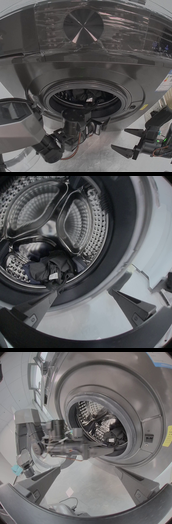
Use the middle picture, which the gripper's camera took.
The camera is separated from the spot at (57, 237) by 26.8 cm.
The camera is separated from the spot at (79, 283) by 18.8 cm.
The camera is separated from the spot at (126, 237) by 9.0 cm.
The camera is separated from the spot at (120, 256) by 11.4 cm.
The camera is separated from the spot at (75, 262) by 32.1 cm.
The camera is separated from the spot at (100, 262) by 17.3 cm.
